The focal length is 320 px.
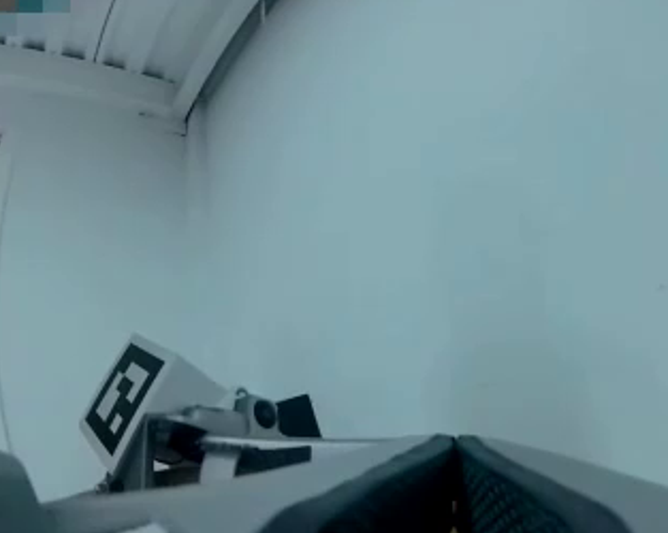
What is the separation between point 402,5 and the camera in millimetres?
871

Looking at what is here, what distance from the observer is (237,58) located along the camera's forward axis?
183.2 cm

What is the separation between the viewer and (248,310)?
58.69 inches

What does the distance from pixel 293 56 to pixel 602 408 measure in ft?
5.426

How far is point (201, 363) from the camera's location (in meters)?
1.759

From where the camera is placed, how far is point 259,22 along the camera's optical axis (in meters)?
1.662

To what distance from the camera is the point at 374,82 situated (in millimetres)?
936

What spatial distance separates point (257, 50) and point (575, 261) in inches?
73.34

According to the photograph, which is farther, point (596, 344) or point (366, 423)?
point (366, 423)

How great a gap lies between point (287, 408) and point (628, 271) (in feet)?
3.645

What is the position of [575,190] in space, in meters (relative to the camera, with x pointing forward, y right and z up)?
(0.483, 0.444, 0.154)

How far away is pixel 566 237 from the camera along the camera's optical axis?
0.496 m

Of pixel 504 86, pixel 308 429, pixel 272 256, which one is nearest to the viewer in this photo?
pixel 504 86

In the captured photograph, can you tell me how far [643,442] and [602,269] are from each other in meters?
0.349

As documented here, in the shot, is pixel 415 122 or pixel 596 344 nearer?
pixel 596 344

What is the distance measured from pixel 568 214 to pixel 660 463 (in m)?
0.529

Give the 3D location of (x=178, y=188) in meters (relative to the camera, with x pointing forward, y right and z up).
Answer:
(2.012, -0.964, 0.464)

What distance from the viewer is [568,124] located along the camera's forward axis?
49.1 cm

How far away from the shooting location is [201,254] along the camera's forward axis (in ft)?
6.269

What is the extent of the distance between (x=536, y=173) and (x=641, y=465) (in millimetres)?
634

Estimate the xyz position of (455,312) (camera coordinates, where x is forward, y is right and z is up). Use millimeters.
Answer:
(693, 272, -106)

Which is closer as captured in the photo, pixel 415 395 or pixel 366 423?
pixel 415 395

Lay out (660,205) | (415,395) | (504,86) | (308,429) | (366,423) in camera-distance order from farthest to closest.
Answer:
(308,429) > (366,423) > (415,395) > (504,86) > (660,205)
